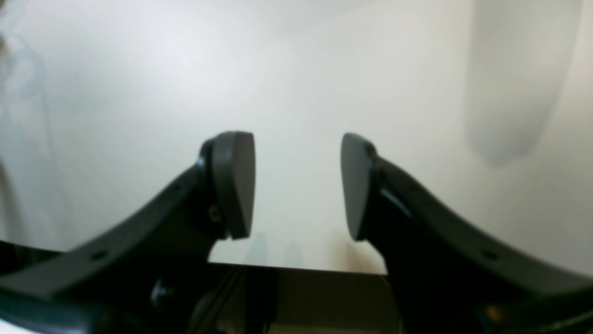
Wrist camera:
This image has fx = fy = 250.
Prompt: Estimate how far from the lens the surface at (539,147) is. In inches, please. Just the number.
Response: 9

Prompt: How far does the surface at (587,259) lie from the point of view of this shot, in inches? Just the number.
Response: 9

Prompt: What is the depth value of the surface at (24,102), in inches? Just the number.
Response: 9

Prompt: the depth at the surface at (151,166), in inches? Just the number.
Response: 8

Prompt: Between the surface at (24,102) and the surface at (587,259), what's the distance, in inches? Just the number.
Response: 20

